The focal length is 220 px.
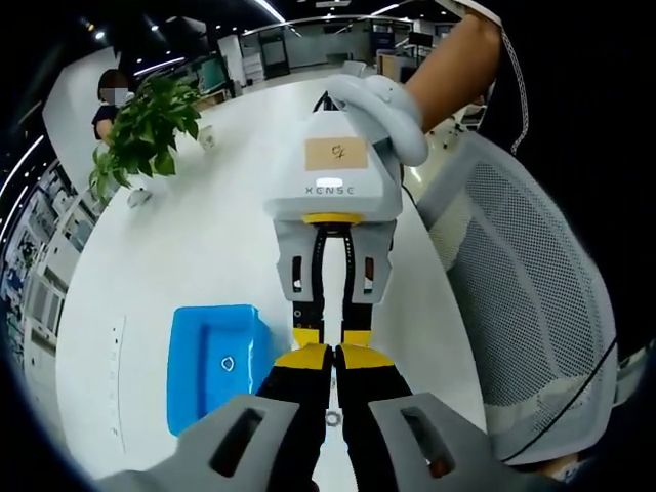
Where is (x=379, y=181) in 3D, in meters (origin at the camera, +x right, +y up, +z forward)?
(0.019, 0.026, 0.084)

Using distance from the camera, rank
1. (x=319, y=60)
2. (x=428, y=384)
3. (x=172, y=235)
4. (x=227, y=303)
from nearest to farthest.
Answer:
(x=428, y=384), (x=227, y=303), (x=172, y=235), (x=319, y=60)

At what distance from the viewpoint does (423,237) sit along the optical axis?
0.307m

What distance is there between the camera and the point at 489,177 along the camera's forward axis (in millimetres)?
226

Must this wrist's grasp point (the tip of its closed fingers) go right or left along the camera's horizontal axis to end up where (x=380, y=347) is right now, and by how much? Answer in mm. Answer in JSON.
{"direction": "right", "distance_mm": 52}

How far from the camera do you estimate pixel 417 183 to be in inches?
59.35

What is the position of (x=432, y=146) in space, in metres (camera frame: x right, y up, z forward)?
(1.002, 1.010, 1.844)

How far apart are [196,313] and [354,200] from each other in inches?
9.40

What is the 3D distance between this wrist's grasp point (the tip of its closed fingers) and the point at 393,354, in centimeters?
13.5

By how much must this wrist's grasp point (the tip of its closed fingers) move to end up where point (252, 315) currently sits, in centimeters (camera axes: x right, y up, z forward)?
(-8.8, -1.5, 9.7)

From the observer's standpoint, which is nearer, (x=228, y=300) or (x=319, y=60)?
(x=228, y=300)

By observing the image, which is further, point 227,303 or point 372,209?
point 227,303

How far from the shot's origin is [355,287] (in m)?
0.155

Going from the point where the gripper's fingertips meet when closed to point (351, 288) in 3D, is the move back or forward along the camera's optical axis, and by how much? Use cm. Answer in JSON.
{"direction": "forward", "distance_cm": 4.2}

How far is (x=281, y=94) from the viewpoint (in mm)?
979

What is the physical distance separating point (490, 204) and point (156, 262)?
58.8 cm

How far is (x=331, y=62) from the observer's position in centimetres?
479.3

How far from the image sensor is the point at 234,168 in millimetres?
489

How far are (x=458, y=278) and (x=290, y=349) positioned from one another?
0.271 metres

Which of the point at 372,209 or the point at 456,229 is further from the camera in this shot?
the point at 456,229

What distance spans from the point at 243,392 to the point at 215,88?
5.950 feet

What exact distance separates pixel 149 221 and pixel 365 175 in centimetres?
60.1

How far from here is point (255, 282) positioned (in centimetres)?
28.9

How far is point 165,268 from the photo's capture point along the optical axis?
12.64 inches

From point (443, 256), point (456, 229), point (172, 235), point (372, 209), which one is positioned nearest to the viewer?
point (372, 209)

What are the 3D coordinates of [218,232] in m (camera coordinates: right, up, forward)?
(-0.208, 0.026, 0.358)

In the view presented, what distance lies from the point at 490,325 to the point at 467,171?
8.68 inches
